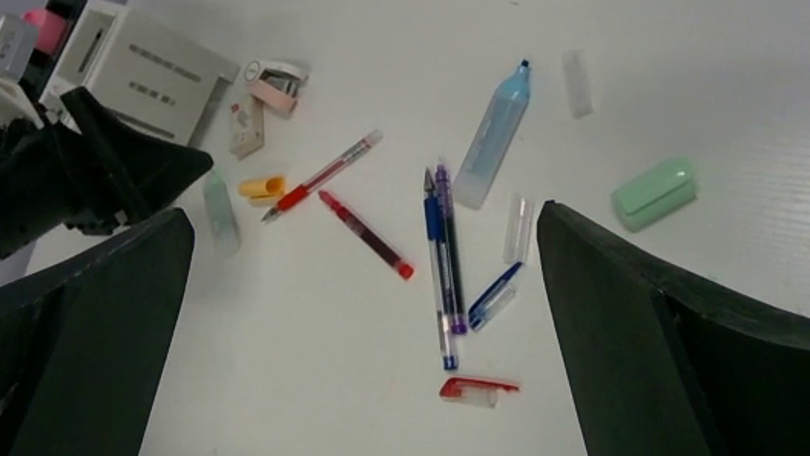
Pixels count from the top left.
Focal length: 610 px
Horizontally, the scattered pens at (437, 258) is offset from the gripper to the right.
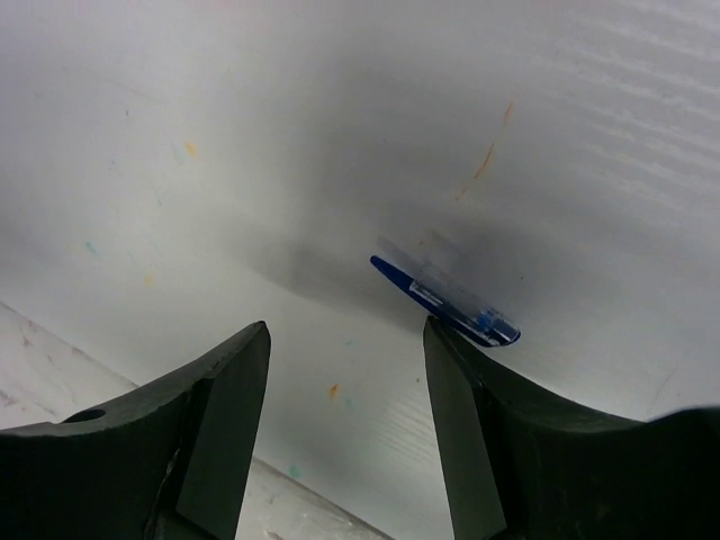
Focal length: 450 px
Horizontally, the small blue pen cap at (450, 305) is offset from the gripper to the right.
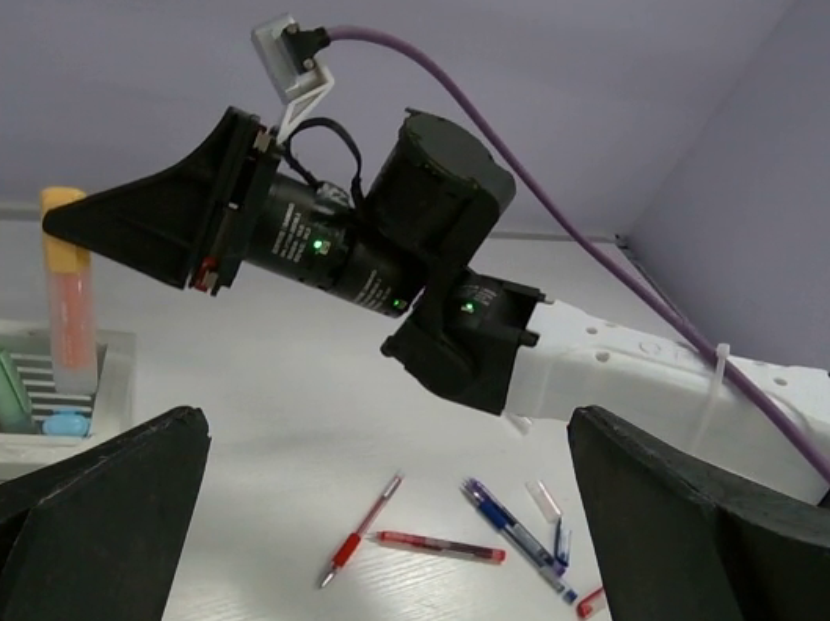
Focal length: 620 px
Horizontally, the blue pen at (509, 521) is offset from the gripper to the right.
